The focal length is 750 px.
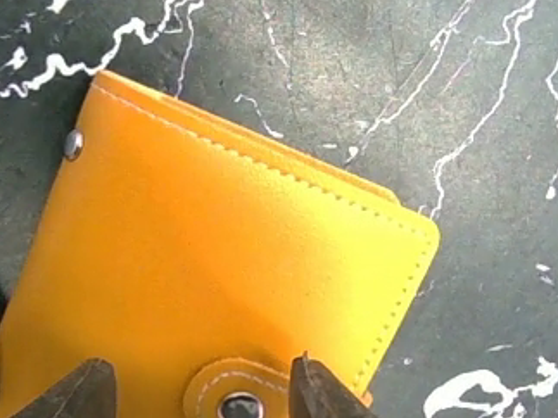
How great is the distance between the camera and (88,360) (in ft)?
0.47

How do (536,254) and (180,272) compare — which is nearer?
(180,272)

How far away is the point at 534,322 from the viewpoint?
18.4cm

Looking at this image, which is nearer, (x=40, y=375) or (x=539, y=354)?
(x=40, y=375)

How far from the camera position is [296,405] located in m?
0.12

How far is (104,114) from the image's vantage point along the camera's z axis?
0.482 feet

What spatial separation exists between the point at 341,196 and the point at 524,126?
0.05 m

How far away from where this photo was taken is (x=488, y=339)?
18.3 cm

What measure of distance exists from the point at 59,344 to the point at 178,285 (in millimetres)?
29

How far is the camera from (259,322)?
0.509 feet

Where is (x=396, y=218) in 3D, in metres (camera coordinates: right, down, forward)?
(0.024, 0.002, 0.155)

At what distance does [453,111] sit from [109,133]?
0.249ft

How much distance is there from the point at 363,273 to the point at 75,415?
7.0 centimetres

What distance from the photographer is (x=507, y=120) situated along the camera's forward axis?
173 mm

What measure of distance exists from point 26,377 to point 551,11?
13.8cm

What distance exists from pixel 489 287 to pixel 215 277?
6.9cm

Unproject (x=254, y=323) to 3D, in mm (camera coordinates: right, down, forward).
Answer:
(-5, 24, 155)

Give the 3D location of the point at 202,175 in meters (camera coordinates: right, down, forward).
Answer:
(-0.015, -0.006, 0.149)

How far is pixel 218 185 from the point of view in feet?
0.49

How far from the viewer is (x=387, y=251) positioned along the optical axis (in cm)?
15.6

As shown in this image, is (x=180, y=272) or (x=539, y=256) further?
(x=539, y=256)
